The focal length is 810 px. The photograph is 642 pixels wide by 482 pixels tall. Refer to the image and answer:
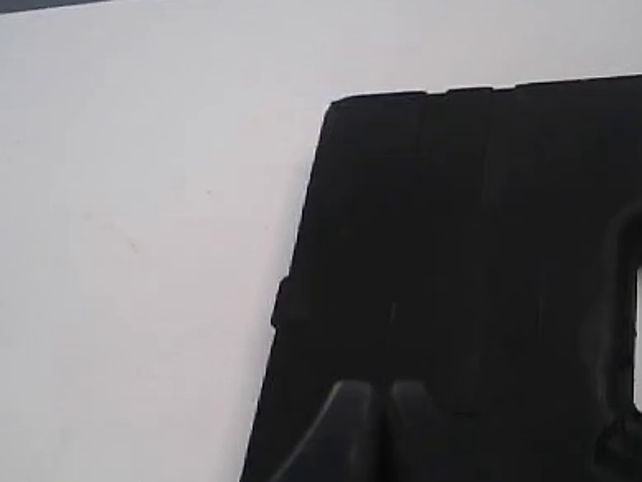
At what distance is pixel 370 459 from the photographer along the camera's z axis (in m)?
0.09

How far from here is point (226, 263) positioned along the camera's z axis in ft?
1.72

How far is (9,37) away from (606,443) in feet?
1.97

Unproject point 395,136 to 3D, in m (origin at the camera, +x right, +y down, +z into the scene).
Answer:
(0.042, -0.059, 0.460)

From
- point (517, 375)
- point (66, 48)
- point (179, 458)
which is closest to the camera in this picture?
point (517, 375)

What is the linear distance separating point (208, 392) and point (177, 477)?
51 millimetres

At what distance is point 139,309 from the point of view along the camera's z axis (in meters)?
0.53

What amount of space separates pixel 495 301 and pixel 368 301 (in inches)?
2.55

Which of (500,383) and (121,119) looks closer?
(500,383)

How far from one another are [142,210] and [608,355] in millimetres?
338

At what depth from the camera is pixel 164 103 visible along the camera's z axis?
24.29 inches

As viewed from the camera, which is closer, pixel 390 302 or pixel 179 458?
pixel 390 302

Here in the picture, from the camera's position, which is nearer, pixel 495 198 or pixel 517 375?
pixel 517 375

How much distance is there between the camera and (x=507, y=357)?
373mm

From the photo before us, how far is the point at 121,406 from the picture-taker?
498mm

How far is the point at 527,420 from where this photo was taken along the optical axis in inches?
13.99

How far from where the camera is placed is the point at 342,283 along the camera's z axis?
42.3 cm

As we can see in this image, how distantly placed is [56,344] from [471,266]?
286mm

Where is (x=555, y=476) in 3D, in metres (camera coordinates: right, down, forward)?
(0.100, 0.100, 0.340)

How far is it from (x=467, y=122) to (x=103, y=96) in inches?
12.55

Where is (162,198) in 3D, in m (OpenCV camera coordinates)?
(-0.109, -0.029, 0.570)

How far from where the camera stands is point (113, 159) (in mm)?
606

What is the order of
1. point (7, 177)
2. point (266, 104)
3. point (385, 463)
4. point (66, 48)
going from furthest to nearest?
point (66, 48), point (7, 177), point (266, 104), point (385, 463)
